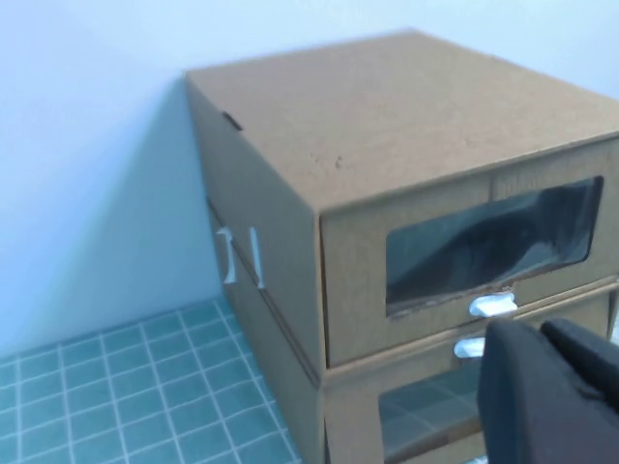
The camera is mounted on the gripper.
Q1. Which is nearest the camera out of the spot at pixel (406, 122) and the spot at pixel (150, 105)?
A1. the spot at pixel (406, 122)

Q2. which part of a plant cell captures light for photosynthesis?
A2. the chloroplast

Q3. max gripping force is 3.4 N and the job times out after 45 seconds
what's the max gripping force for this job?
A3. it's set to 3.4 N.

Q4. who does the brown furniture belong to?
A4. i can't tell who owns it from a photo.

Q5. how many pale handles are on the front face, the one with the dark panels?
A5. two

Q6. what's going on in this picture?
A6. a boxy brown unit with dark window-like panels and pale handles stands on a teal tiled floor by a light blue wall, with a dark gripper-like shape at the lower right.

